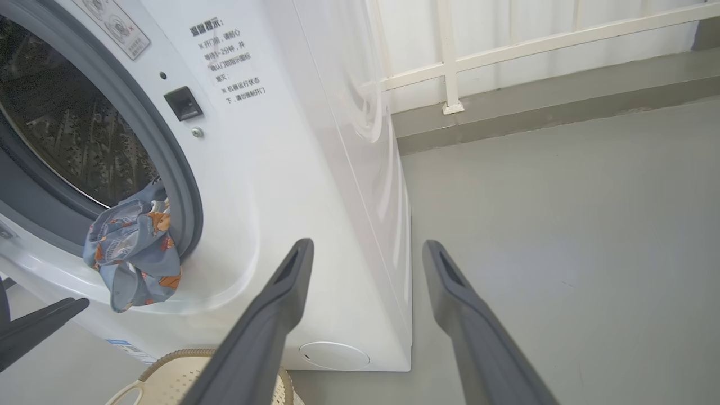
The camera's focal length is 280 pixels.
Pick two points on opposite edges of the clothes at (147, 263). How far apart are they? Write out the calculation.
Physical size ≈ 11.2 cm
Edges: (114, 206), (168, 298)
Size in pixels = √((168 − 114)² + (298 − 206)²) = 107 px
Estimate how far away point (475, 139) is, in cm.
75.1
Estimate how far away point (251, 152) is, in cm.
17.6
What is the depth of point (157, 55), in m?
0.16
